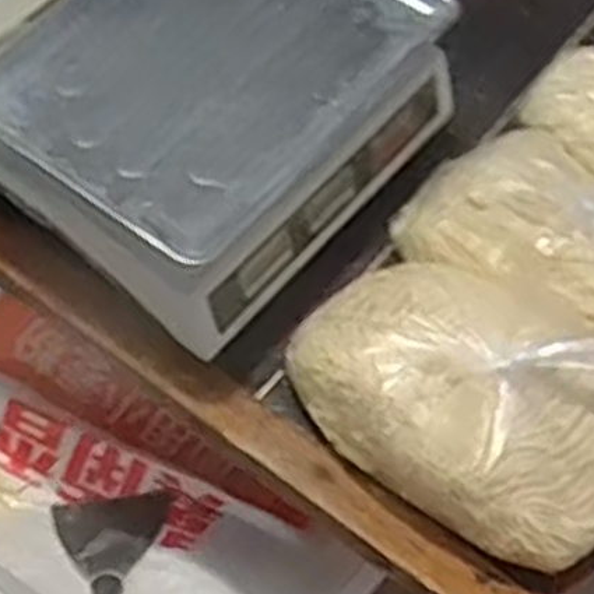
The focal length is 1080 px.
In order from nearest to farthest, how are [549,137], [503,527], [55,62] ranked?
1. [503,527]
2. [55,62]
3. [549,137]

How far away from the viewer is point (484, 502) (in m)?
0.727

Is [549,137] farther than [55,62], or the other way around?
[549,137]

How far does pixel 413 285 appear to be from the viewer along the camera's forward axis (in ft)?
2.696

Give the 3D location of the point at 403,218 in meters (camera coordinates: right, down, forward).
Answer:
(0.085, -0.062, 0.914)

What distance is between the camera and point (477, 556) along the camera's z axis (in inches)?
30.03

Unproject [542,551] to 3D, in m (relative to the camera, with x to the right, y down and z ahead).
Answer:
(0.164, 0.171, 0.733)

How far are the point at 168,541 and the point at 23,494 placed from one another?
15.9 centimetres

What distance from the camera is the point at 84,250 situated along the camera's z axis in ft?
2.627

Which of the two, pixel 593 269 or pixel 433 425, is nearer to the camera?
pixel 433 425

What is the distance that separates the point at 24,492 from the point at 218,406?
33.0 centimetres

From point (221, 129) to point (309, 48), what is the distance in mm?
114

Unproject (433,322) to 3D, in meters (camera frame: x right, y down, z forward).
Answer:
(0.096, 0.019, 0.786)

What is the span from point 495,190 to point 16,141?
36.8cm

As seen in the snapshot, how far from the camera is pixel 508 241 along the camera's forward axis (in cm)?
87.0

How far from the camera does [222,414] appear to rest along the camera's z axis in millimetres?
797

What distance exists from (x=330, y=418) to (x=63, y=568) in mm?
333

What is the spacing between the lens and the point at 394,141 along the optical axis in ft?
3.056

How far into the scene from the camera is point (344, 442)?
2.561ft

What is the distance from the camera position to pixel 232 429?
0.794m

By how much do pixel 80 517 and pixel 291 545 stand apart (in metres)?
0.201

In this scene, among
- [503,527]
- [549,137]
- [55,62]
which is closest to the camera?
[503,527]

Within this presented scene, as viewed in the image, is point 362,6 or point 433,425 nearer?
point 433,425
